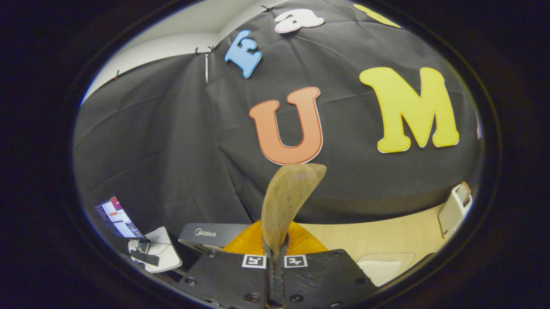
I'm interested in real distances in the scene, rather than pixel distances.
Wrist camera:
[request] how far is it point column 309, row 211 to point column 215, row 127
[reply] 30.0 inches
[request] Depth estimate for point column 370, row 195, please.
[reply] 16.8 inches
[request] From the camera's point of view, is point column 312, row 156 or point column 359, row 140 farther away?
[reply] point column 312, row 156
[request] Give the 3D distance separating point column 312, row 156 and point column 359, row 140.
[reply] 7.4 inches
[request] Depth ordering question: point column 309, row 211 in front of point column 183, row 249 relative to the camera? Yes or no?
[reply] yes
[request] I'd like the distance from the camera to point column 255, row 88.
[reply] 22.2 inches
